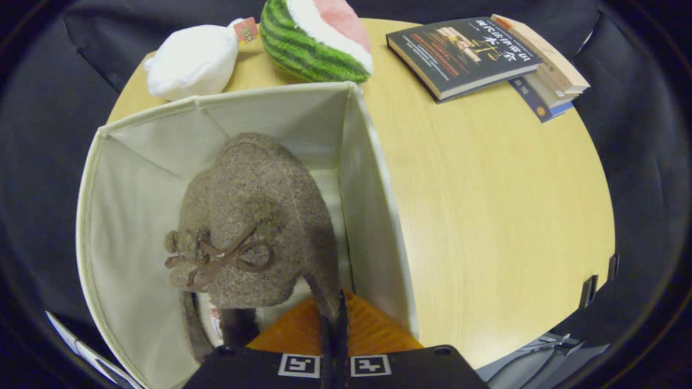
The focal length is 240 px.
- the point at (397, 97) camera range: 12.9 inches
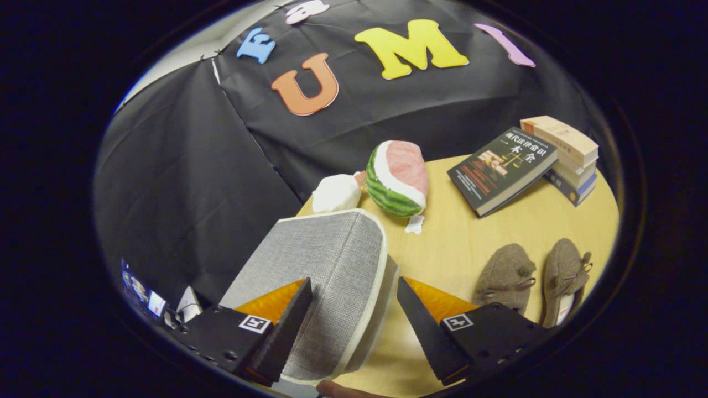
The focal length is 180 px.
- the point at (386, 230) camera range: 16.1 inches
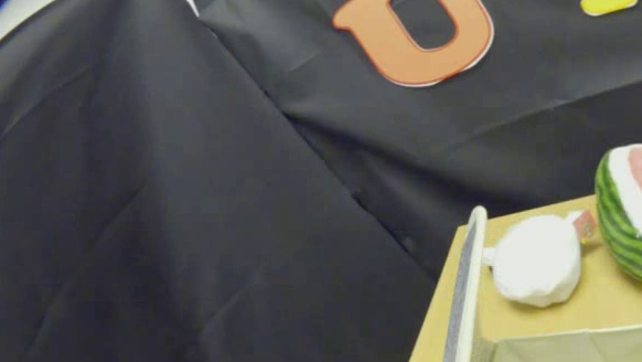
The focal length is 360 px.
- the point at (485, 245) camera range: 26.6 inches
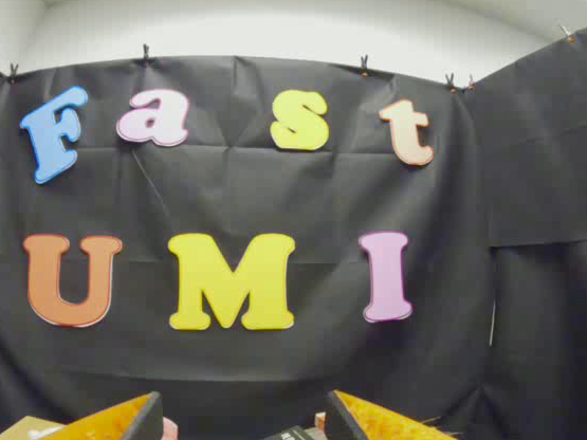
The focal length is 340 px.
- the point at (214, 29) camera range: 45.7 inches
